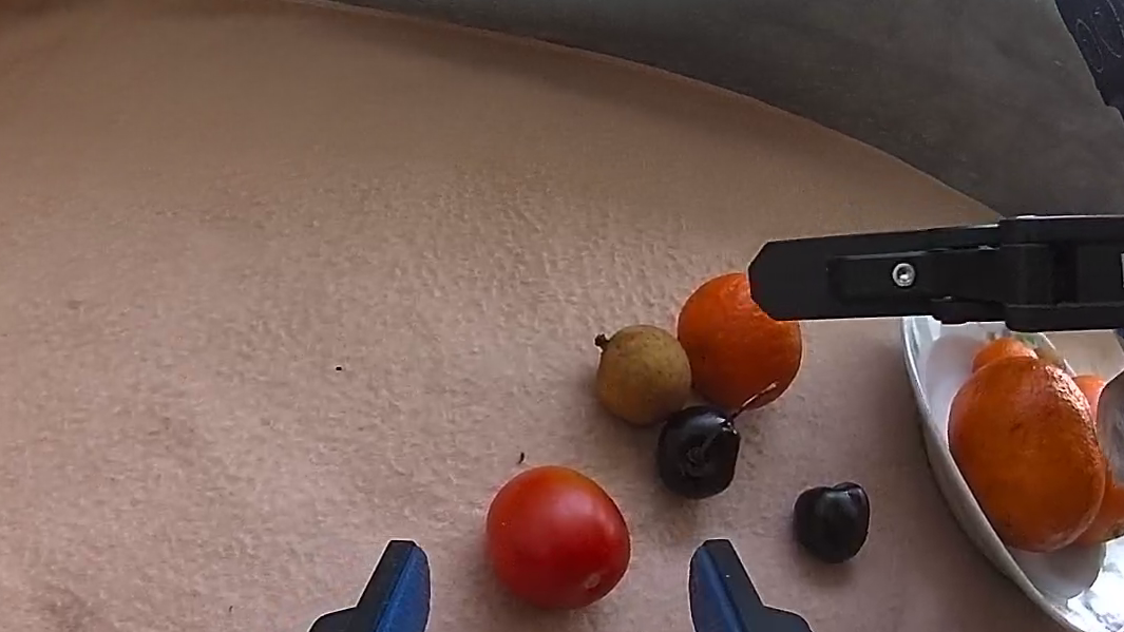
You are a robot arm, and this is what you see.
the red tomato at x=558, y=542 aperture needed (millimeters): 31
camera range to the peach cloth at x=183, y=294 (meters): 0.15
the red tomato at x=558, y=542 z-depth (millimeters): 130
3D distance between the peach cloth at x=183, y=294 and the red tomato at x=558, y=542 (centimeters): 12
